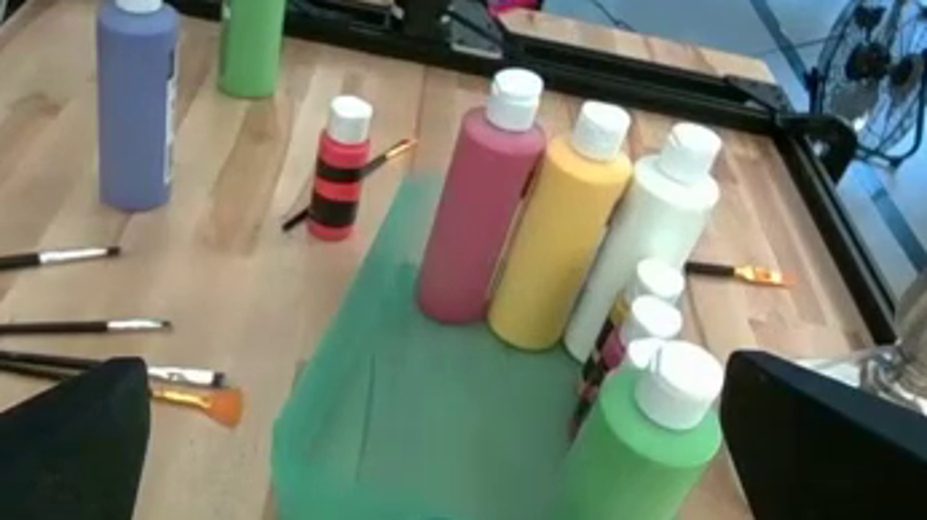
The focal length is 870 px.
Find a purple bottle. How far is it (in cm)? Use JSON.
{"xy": [140, 20], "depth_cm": 51.2}
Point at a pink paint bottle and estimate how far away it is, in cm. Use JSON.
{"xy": [502, 140], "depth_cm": 47.6}
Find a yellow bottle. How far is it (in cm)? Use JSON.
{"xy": [580, 180], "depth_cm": 47.2}
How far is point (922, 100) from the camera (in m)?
2.68
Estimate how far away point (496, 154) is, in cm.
47.6
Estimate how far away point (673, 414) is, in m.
0.33
